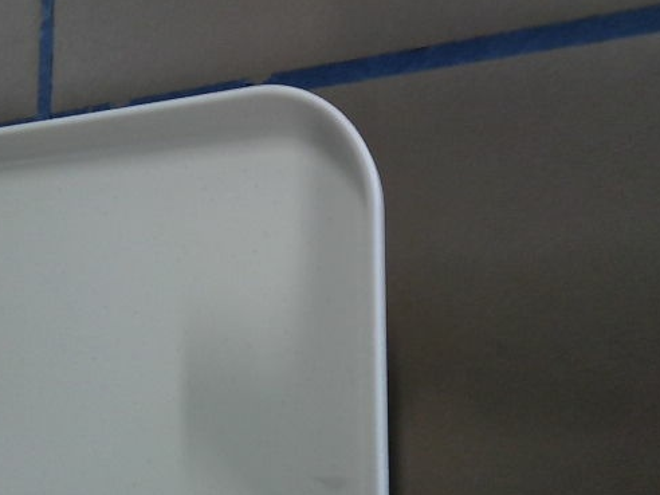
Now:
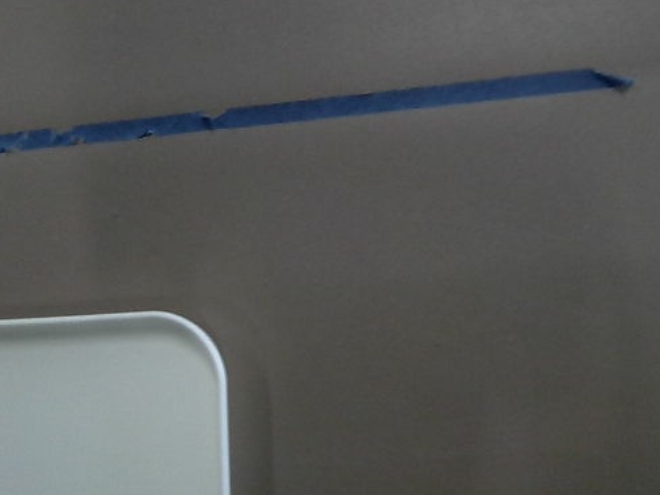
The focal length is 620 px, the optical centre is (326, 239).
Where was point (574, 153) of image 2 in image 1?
out of view
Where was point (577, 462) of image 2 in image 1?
out of view
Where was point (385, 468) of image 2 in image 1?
[522, 452]
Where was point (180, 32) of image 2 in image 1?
out of view
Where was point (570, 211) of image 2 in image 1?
out of view
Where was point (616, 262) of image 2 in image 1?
out of view
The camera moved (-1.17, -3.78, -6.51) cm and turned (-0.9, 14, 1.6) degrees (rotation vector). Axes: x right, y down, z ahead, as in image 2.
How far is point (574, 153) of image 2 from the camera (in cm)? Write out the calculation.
Match in image 1: out of view, so can't triangulate
Estimated depth: about 27.7 cm
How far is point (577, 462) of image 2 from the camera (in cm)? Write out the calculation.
Match in image 1: out of view, so can't triangulate
Estimated depth: about 26.7 cm
